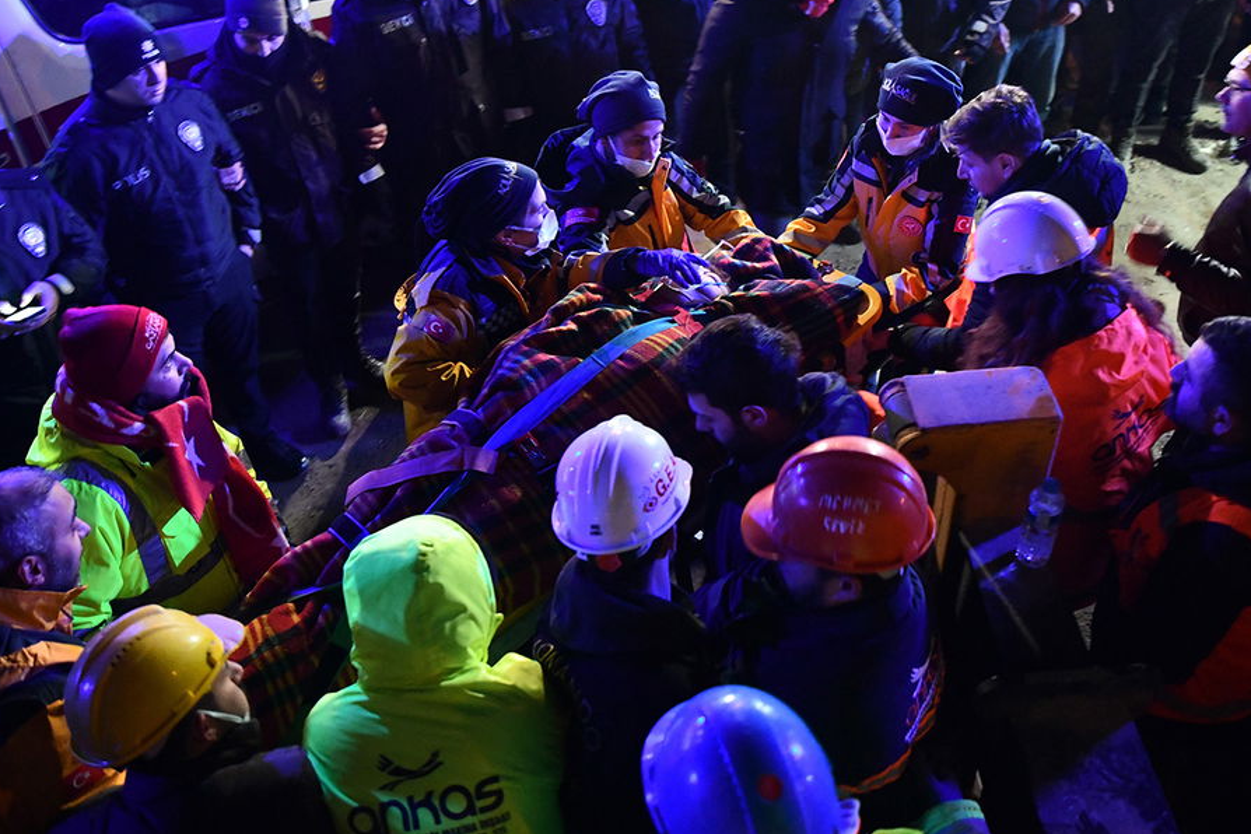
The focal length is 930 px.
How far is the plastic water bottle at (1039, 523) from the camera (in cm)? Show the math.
Opposite edges: (1053, 478), (1028, 569)
True span ≈ 24.9 cm
Span in pixels = √((1053 − 1028)² + (569 − 478)²) = 94 px
Depth = focal length × true span ÷ span in pixels = 930 × 24.9 ÷ 94 = 246.4 cm
